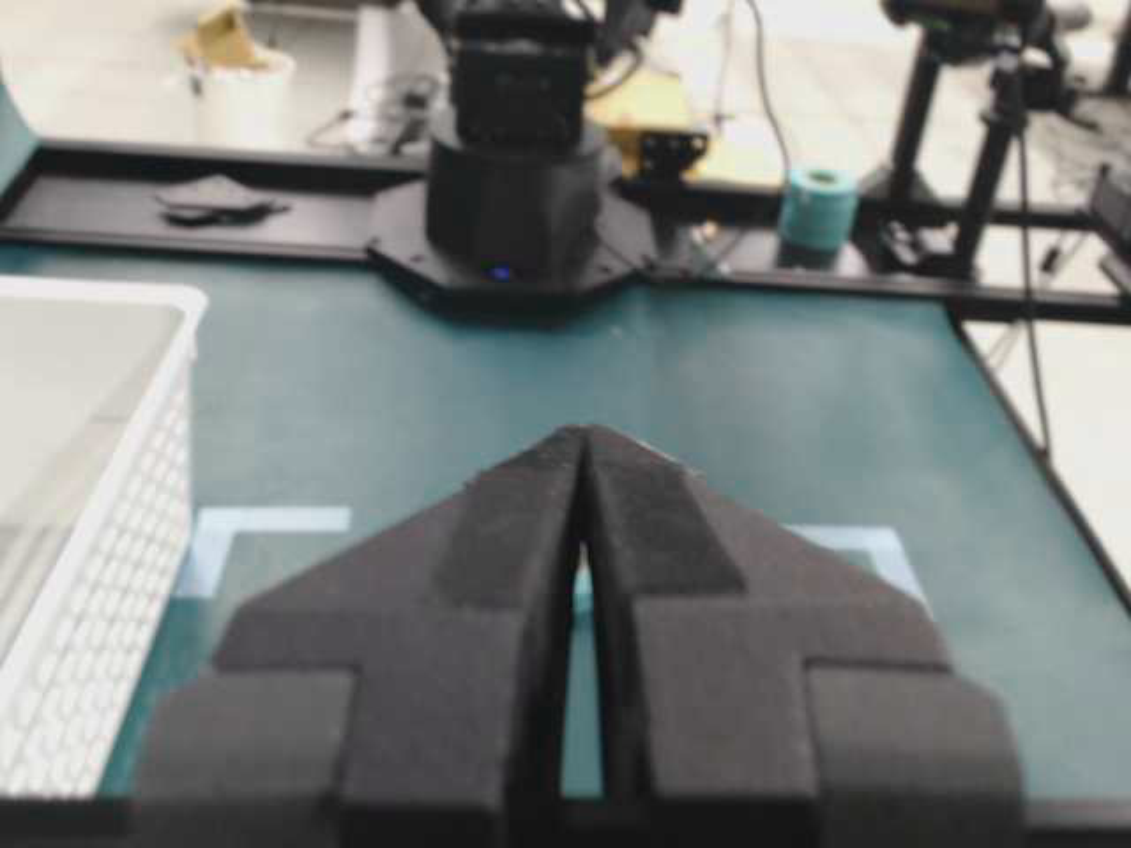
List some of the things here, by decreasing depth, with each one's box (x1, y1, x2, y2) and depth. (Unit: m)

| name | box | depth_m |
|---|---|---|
| black plastic part | [1103, 9, 1131, 97] | 3.404 |
| black plastic part | [640, 131, 710, 180] | 0.945 |
| black plastic part | [1089, 168, 1131, 263] | 0.869 |
| black plastic part | [884, 34, 942, 201] | 0.841 |
| teal object | [779, 168, 859, 253] | 0.829 |
| black plastic part | [949, 55, 1029, 279] | 0.741 |
| black plastic part | [369, 113, 656, 306] | 0.729 |
| black plastic part | [452, 0, 596, 152] | 0.693 |
| teal object | [0, 244, 1131, 802] | 0.647 |
| white plastic basket | [0, 276, 207, 797] | 0.493 |

